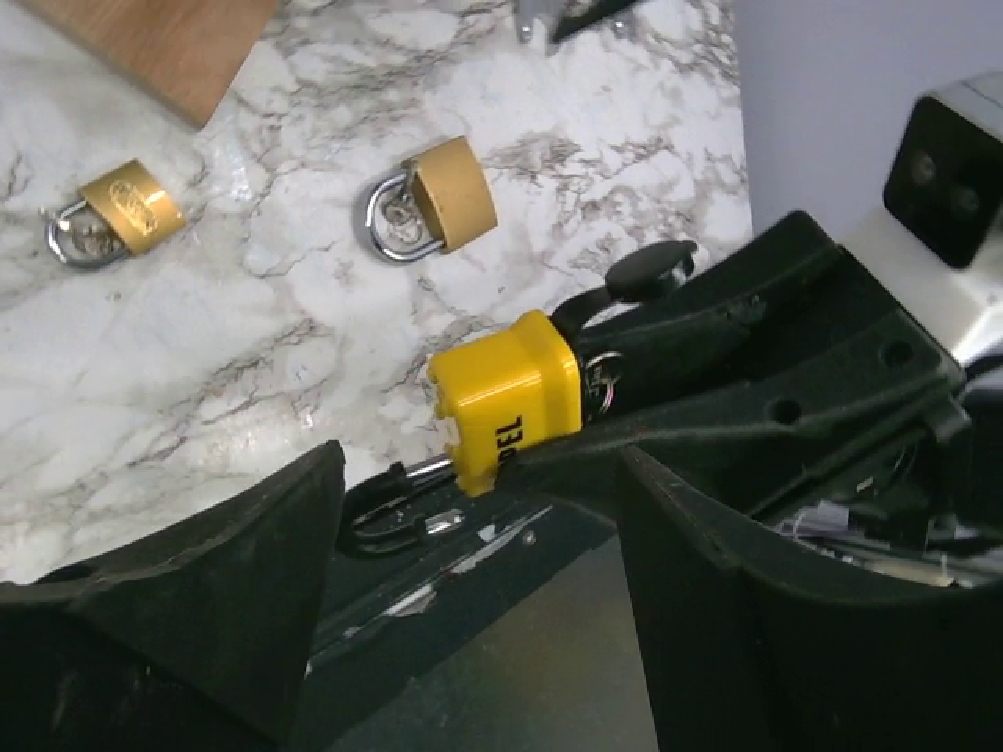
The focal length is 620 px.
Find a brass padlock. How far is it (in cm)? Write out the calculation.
Location: (137, 212)
Opposite edges: (57, 258), (162, 186)
Size in pixels = sqrt((162 - 57)^2 + (258 - 186)^2) = 127 px
True size: about 5.8 cm
Distance = focal length * true size / size in pixels = 620 * 5.8 / 127 = 28.3 cm
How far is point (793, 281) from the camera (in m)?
0.20
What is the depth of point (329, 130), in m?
0.37
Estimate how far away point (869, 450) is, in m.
0.18
